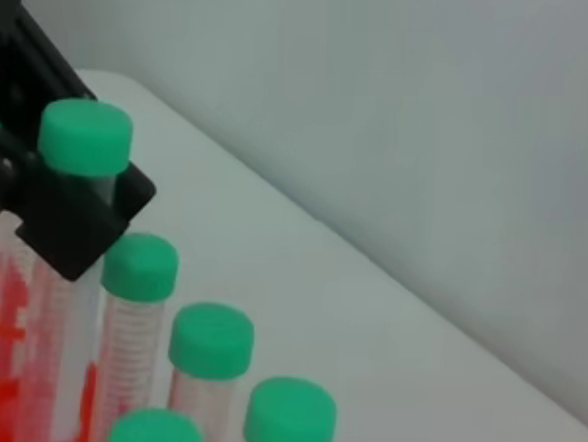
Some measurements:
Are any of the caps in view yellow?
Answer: No, none are yellow.
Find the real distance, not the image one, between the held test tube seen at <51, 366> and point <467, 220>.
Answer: Approx. 25.5 cm
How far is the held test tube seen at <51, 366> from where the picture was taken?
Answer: Approx. 32.5 cm
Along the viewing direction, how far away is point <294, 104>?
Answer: Approx. 61.3 cm
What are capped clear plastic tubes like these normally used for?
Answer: They're normally used to hold and store liquid samples in a lab.
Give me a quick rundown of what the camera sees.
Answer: A black gripper at the left has hold of a green-capped tube, with more green-capped tubes nearby along the bottom. There's some red material at the lower left. The rest is a plain pale surface and a grey background.
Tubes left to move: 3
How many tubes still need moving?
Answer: There are 3 tubes left to move.
